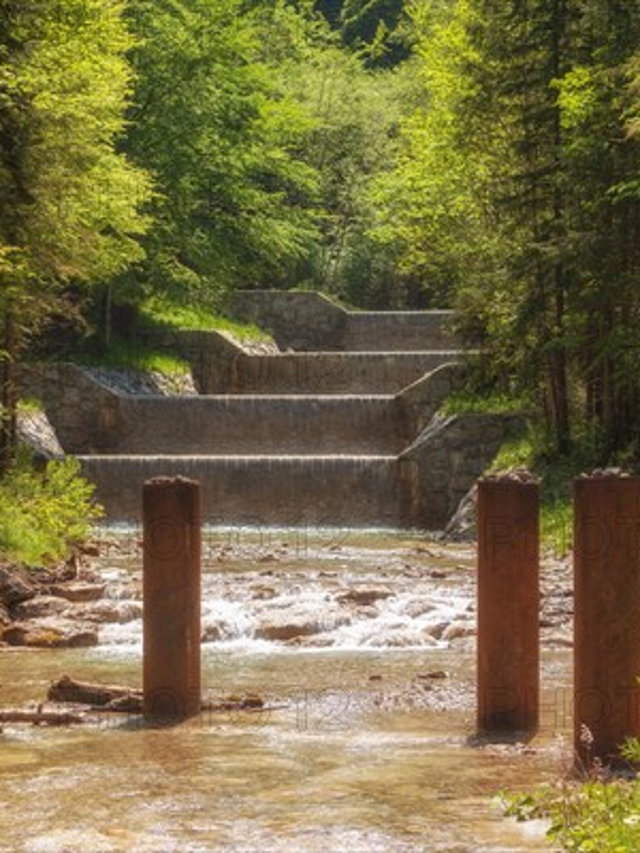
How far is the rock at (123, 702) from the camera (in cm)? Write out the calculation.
Edge pixels: (105, 704), (143, 706)
Actual span ≈ 24.1 cm
Span in the image = √((143 − 105)² + (706 − 704)²) = 38 px
Focal length ≈ 1810 px
Distance = focal length × actual span ÷ span in the image = 1810 × 24.1 ÷ 38 = 1147.9 cm
